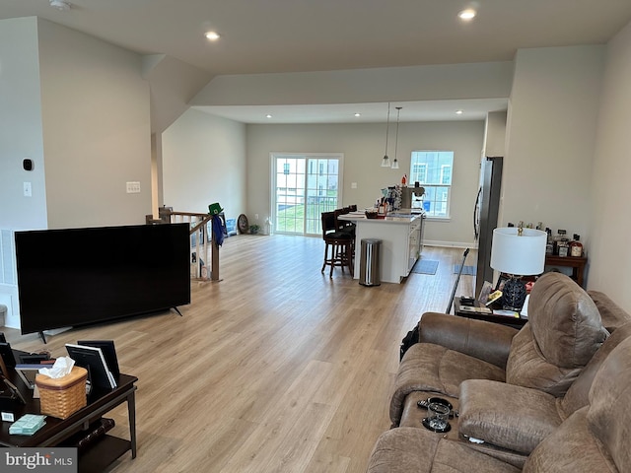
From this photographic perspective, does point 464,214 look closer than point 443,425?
No

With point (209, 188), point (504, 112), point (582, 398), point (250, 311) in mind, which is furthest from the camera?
point (209, 188)

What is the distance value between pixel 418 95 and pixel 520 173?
1.61 meters

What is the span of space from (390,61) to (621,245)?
10.2 feet

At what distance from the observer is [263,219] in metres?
10.8

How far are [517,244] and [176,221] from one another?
19.5 ft

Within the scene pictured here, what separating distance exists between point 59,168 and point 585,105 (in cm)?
513

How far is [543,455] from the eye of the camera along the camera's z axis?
1.38 meters

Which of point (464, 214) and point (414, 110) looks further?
point (464, 214)

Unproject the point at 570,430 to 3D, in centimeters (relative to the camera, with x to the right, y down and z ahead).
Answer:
(84, 64, 140)

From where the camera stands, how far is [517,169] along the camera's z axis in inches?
177

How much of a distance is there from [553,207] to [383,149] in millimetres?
5557

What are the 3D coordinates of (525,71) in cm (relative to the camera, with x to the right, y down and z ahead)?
(216, -170, 437)

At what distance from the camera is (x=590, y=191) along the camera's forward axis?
13.9 feet

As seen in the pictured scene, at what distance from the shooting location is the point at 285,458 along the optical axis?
2285 mm

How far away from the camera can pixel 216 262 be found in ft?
19.2

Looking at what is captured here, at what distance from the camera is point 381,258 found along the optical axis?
242 inches

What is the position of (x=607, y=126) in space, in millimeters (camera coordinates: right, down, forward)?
(2633, -990, 3818)

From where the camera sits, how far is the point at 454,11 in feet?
10.9

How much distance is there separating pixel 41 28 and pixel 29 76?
0.44 metres

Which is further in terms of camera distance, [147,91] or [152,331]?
[147,91]

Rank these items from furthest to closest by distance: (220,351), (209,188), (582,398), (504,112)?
(209,188) → (504,112) → (220,351) → (582,398)

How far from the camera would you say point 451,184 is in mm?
9297
